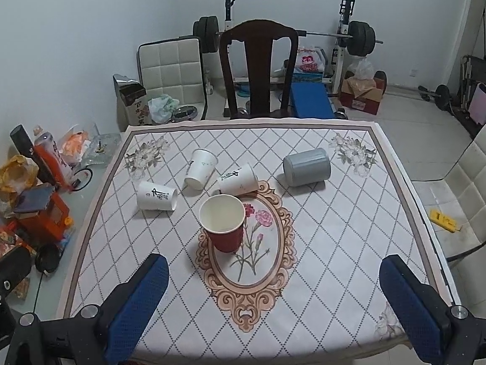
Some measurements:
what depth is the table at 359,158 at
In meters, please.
approx. 0.75 meters
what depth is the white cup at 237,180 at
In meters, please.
approx. 0.60 meters
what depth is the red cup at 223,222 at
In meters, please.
approx. 0.48 meters
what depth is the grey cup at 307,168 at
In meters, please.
approx. 0.62 meters
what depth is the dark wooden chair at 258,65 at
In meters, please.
approx. 1.29 meters
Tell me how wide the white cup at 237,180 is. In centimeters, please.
approx. 6 centimeters
